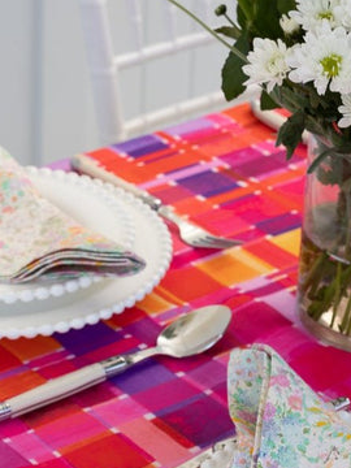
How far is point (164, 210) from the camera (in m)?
1.499
